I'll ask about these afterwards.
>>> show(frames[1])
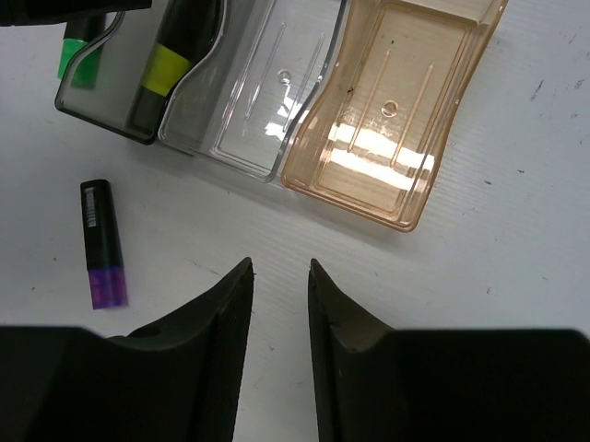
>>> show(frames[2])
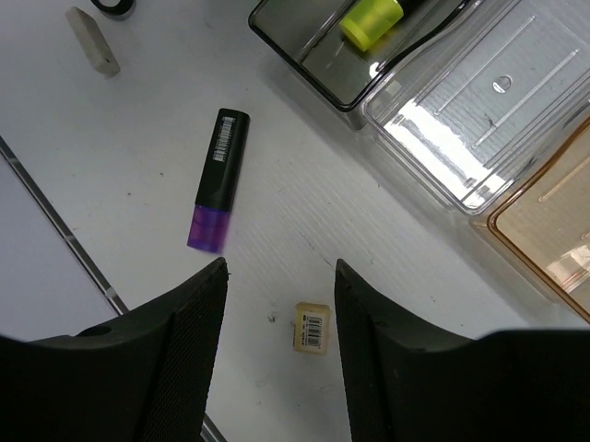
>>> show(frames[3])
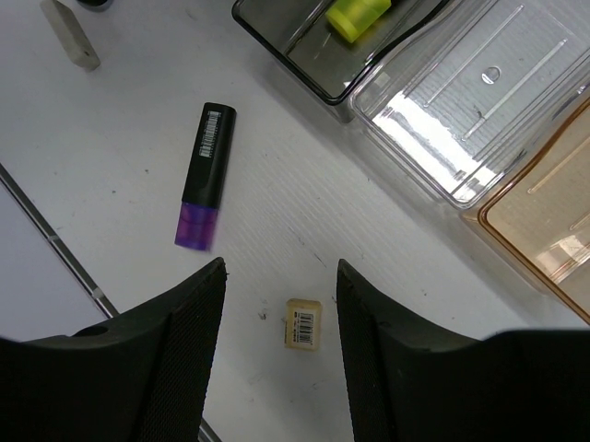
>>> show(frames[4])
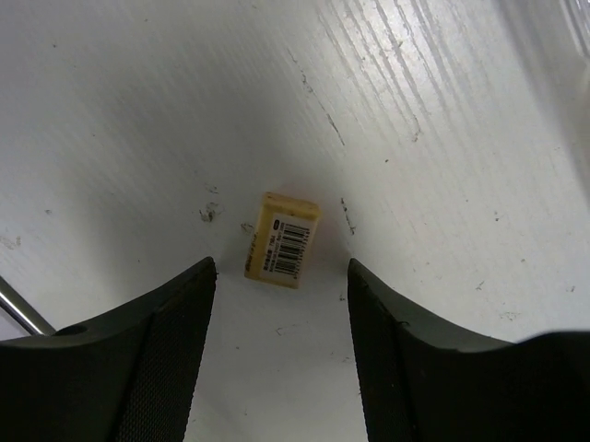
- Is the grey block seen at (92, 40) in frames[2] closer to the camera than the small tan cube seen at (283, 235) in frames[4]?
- No
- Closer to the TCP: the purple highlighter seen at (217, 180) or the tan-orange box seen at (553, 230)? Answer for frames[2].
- The purple highlighter
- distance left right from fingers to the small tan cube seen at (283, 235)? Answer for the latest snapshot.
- 0.2 centimetres to the right
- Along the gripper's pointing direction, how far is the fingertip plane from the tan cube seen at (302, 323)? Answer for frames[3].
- About 2.2 centimetres
